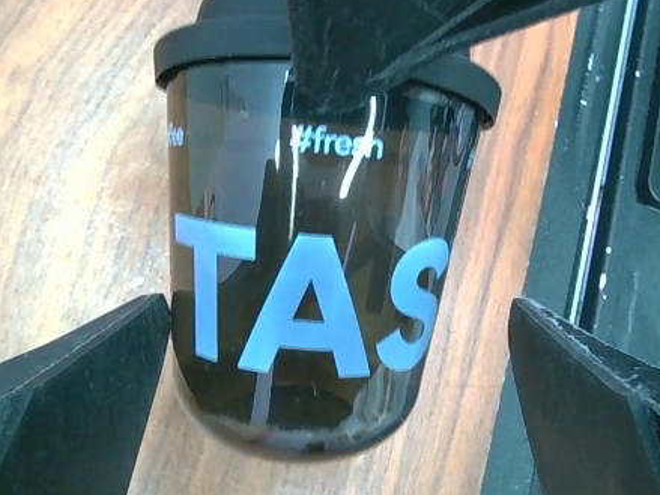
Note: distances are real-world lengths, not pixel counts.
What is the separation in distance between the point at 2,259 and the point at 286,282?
15.5 cm

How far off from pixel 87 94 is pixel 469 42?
195 millimetres

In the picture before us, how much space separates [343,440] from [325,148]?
0.067 meters

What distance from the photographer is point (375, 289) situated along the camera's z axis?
0.415 ft

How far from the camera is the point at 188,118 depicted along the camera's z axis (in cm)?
12.9

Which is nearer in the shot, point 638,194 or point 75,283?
point 75,283

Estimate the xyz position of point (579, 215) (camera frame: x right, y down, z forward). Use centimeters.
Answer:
(12.3, -1.5, 28.1)

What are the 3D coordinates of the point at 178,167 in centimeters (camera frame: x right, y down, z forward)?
(-3.5, -1.8, 13.6)

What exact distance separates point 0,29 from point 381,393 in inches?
8.47

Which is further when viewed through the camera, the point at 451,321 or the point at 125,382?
the point at 451,321

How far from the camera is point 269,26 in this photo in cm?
11.3

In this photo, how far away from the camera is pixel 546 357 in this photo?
4.68 inches

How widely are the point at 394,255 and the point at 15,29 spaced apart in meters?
0.203

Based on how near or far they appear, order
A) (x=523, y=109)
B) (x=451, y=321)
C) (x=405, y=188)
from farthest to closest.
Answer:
(x=523, y=109), (x=451, y=321), (x=405, y=188)

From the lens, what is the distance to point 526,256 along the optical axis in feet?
0.886

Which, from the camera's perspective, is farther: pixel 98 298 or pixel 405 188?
pixel 98 298

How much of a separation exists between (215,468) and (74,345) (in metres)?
0.138

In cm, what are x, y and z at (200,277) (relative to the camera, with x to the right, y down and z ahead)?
(-2.9, 0.7, 13.3)

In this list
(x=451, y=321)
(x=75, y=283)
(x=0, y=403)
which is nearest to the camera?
(x=0, y=403)

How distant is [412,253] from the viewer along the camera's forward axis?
0.128 meters

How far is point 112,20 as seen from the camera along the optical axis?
248mm

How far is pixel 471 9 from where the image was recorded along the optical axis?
88mm

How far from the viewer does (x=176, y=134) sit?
135 millimetres
